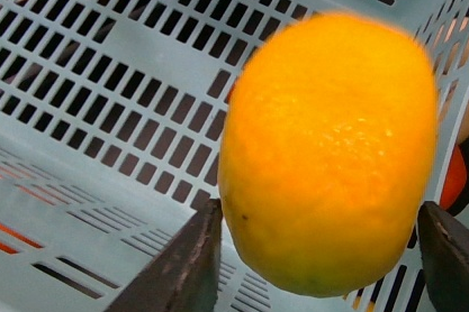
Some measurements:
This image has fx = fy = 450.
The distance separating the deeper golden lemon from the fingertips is 0.9 in.
